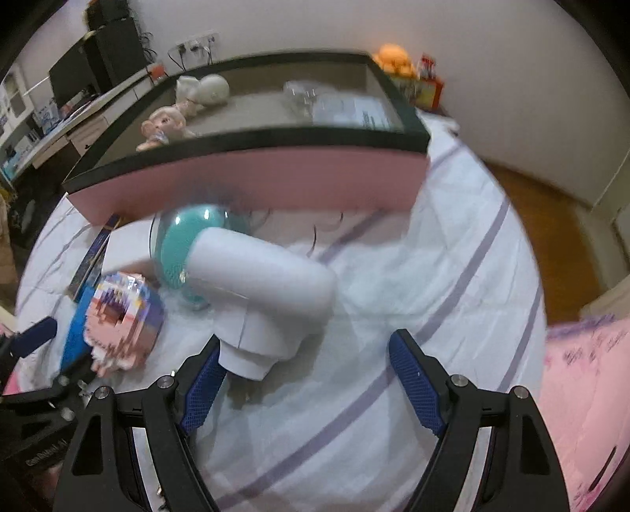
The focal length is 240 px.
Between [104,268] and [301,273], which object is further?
[104,268]

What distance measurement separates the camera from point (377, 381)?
0.100 meters

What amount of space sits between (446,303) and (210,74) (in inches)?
14.55

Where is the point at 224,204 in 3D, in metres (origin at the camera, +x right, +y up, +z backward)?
(-0.055, 0.043, -0.147)

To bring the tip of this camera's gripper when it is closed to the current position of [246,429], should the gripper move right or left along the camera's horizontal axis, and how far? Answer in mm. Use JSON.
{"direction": "left", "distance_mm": 31}

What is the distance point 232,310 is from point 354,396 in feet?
0.216

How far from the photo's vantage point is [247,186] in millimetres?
135

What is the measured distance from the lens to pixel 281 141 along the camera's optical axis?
0.359 feet

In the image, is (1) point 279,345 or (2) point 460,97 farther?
(2) point 460,97

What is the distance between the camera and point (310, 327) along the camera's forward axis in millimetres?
90

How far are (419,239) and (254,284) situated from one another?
0.105 meters

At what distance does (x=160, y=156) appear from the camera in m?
0.112

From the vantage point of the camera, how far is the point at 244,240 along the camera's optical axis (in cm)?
8.5

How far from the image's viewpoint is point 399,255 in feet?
0.430

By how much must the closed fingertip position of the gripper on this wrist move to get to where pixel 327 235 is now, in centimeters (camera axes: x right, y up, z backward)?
(0.9, 5.7, -1.0)

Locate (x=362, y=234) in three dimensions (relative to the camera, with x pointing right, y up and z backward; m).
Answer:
(0.030, 0.021, -0.139)

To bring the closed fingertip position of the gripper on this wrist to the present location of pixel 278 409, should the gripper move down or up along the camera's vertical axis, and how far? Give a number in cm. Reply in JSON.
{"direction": "down", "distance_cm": 2.7}

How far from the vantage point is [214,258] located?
0.078 meters

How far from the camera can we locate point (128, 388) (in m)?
0.098

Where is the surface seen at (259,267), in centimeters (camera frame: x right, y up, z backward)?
(-1.7, 0.1, -7.9)

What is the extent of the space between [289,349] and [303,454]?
0.169 feet

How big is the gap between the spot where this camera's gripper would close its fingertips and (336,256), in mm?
46

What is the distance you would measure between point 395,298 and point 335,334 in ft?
0.121

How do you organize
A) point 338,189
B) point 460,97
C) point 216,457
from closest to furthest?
1. point 216,457
2. point 338,189
3. point 460,97

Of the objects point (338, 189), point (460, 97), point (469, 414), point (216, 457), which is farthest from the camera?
point (460, 97)

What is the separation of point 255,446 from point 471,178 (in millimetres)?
241

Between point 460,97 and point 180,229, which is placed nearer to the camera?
point 180,229
